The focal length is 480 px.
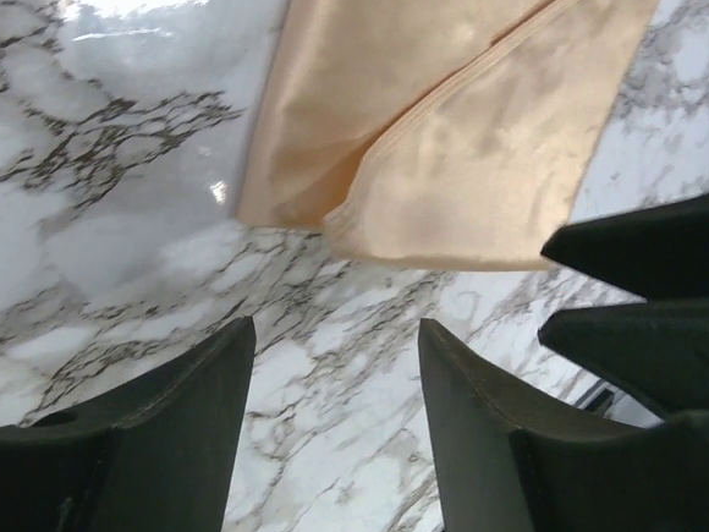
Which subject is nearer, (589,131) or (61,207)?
(61,207)

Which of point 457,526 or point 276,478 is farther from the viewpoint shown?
point 276,478

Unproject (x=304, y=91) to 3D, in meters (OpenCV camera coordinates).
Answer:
(-0.019, -0.066, 0.181)

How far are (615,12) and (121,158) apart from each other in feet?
0.974

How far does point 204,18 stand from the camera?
5.92 inches

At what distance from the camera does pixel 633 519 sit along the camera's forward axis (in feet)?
0.134

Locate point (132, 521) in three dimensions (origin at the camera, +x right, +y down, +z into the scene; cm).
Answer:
(-3.3, 3.8, 7.0)

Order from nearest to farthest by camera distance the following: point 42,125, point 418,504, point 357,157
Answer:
point 42,125 < point 357,157 < point 418,504

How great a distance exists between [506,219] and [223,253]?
180 mm

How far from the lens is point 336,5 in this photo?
17.6 centimetres

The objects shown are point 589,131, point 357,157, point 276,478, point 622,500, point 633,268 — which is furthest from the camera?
point 589,131

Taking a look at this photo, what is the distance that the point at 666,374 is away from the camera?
0.124 metres

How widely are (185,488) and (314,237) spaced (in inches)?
5.21

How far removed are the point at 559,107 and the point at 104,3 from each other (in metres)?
0.251

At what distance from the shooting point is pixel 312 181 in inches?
7.71

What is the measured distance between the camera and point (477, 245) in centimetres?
28.1

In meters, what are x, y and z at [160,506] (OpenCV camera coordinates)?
(-0.032, 0.040, 0.078)

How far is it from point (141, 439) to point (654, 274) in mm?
156

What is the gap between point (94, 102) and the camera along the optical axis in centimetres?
13.9

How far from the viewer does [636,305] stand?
123 mm

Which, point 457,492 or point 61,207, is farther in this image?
point 61,207

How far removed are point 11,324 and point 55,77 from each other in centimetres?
7.5

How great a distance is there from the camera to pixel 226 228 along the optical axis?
0.593ft
